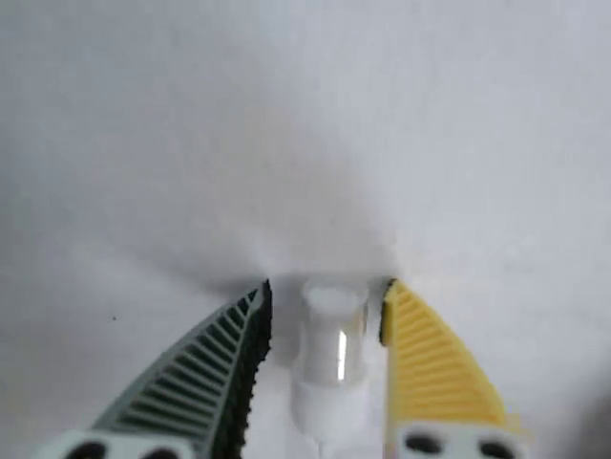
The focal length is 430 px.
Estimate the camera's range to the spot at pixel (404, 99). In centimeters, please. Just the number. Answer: 11.0
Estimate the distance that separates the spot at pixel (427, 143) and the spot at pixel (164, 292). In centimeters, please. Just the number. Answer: 8.8
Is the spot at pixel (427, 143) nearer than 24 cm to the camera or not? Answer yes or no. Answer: Yes.
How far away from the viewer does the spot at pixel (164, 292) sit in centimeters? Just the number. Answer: 13.1
